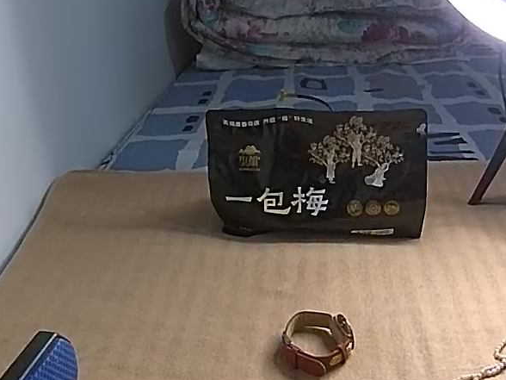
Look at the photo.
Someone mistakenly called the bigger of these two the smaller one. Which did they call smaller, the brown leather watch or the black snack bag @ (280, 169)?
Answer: the black snack bag
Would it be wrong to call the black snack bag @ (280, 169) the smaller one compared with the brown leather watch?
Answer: yes
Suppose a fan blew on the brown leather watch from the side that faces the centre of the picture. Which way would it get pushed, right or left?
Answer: right
